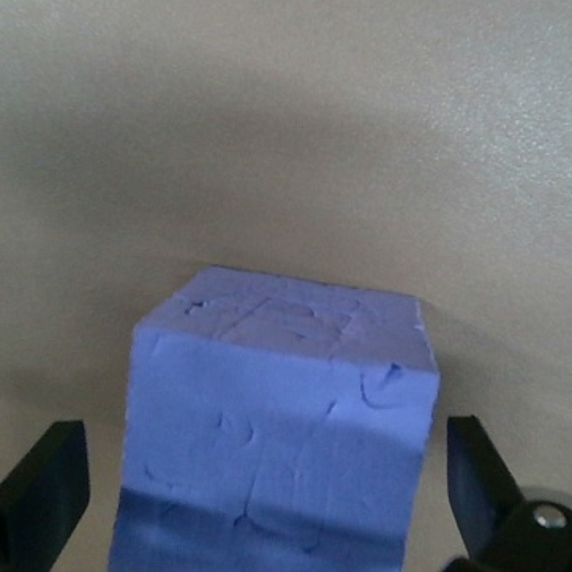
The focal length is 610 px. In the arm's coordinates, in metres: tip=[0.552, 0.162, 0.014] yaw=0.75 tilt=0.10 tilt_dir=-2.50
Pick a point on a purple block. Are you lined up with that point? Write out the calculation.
Purple block: at (274, 440)
Spot straight below the gripper: (268, 425)
Offset right in the image ≈ 0.007 m
Offset up in the image ≈ 0.016 m (measured parallel to the ground, though from here the point appears below the landing spot)
Image right, in the arm's axes = (cos(yaw), sin(yaw)) = (cos(0.75), sin(0.75)) = (0.732, 0.682)
Image up, in the arm's axes = (-sin(yaw), cos(yaw)) = (-0.682, 0.732)
Move = offset right × image right + offset up × image up = 0.007 × (0.732, 0.682) + 0.016 × (-0.682, 0.732) = (-0.006, 0.016) m
Goal = tip + move = (0.552, 0.162) + (-0.006, 0.016) = (0.546, 0.178) m
Distance to move = √((-0.006)² + 0.016²) = 0.017 m
Lined up (within 0.02 m)? 0.017 < 0.02, so yes
